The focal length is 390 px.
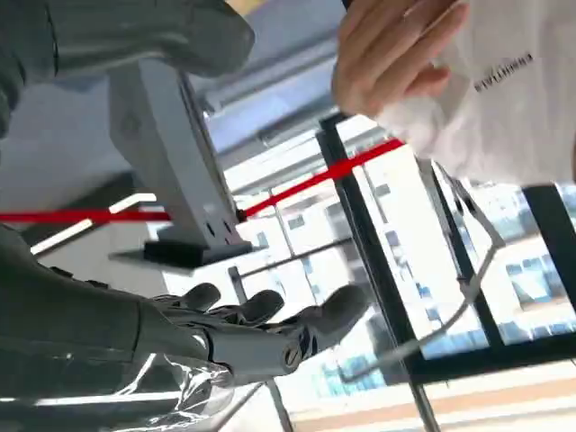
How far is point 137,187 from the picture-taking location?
8.513 ft

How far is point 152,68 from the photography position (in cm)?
115.3

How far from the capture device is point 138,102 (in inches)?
43.84

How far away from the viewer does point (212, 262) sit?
103.8cm

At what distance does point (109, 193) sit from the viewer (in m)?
2.625
